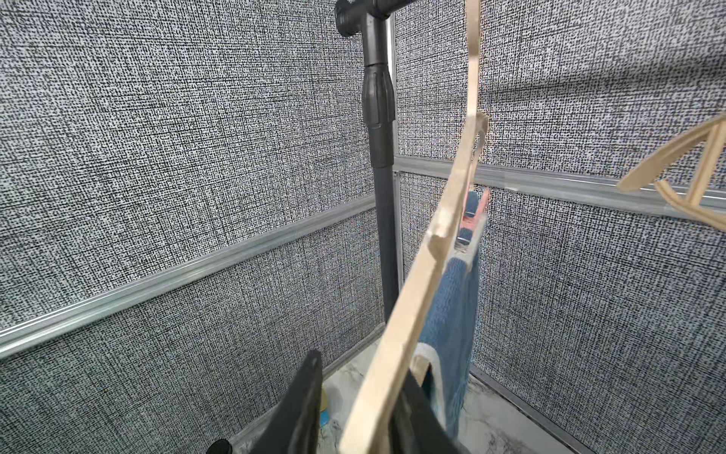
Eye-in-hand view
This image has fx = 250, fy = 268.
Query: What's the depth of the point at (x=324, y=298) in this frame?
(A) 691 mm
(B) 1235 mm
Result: (A)
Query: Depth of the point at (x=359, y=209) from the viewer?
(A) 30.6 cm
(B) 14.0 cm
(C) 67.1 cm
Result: (C)
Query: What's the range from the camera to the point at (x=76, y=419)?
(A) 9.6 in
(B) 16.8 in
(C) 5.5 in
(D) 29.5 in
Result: (B)
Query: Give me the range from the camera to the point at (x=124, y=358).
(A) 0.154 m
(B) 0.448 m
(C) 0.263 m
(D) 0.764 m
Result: (B)
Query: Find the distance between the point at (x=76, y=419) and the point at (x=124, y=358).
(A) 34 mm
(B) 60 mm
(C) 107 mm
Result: (C)
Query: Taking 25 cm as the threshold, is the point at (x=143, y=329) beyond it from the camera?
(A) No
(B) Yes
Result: (B)
